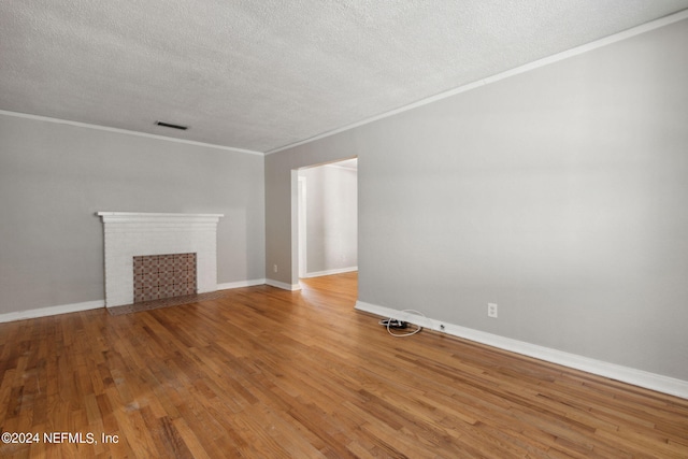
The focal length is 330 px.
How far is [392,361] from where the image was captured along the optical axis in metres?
2.70

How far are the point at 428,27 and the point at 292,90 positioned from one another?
153cm

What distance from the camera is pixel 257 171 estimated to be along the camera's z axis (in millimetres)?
6078

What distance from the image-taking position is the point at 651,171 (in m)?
2.24

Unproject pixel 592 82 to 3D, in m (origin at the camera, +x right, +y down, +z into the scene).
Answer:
(1.88, -1.11, 2.46)

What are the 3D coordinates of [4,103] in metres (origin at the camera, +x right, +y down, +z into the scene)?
(-3.76, -1.39, 3.60)

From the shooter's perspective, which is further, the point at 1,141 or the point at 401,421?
the point at 1,141

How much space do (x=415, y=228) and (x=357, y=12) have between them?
7.24ft

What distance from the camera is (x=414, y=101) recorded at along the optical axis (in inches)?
141

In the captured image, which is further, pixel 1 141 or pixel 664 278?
pixel 1 141

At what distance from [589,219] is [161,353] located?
3.71m

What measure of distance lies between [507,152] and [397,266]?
1682mm

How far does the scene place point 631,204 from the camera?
231 cm

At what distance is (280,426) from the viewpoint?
1.84 metres

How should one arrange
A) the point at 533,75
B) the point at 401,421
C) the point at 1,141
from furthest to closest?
the point at 1,141, the point at 533,75, the point at 401,421

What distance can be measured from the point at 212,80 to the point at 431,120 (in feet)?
7.30

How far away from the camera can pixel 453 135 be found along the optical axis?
3.29 m

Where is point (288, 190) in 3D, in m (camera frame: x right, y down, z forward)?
(-0.95, -0.66, 5.57)

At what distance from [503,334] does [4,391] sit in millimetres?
3843

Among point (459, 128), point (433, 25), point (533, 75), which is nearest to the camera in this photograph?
point (433, 25)

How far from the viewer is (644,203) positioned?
2.26 meters

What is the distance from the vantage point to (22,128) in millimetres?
3955

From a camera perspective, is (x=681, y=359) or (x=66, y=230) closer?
(x=681, y=359)
